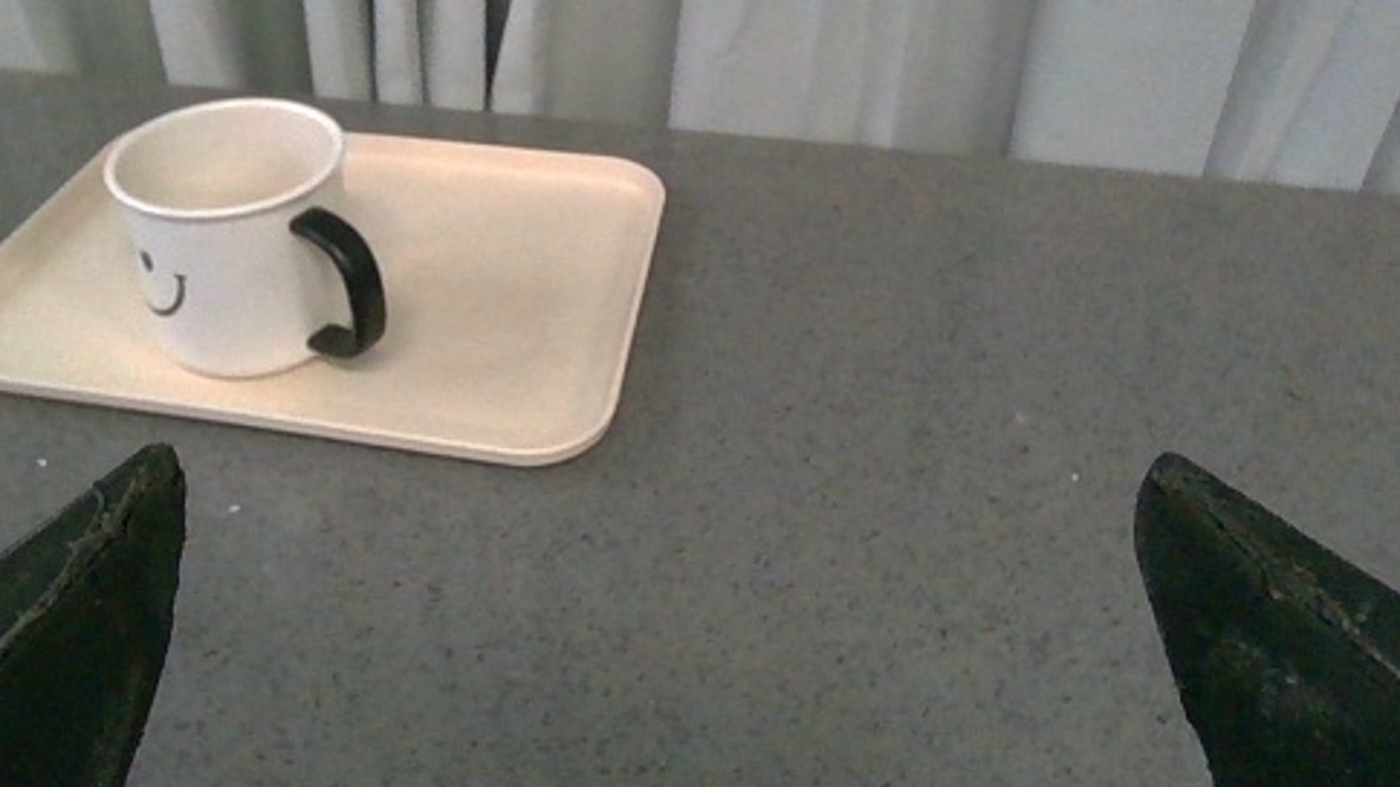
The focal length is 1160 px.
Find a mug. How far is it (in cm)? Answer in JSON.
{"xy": [261, 273], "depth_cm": 44.4}
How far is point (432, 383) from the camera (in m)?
0.481
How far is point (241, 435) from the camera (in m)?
0.457
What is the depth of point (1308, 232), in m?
0.581
